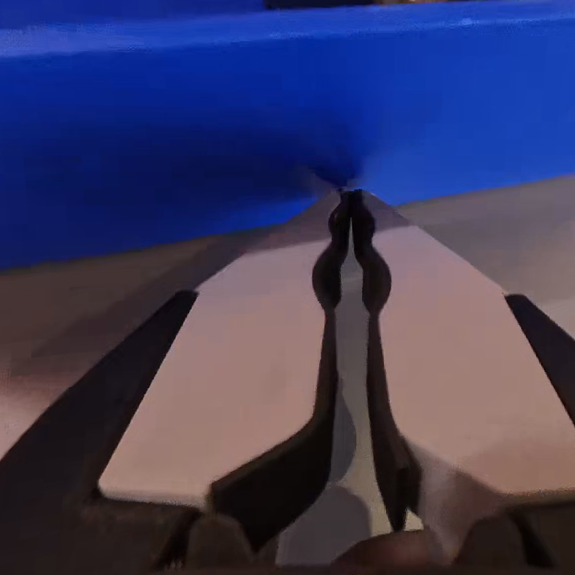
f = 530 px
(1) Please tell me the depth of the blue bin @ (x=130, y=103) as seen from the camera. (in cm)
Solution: about 8.8 cm
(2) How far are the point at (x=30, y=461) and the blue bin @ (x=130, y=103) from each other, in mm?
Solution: about 54 mm
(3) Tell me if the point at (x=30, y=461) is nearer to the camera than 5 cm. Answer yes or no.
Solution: no
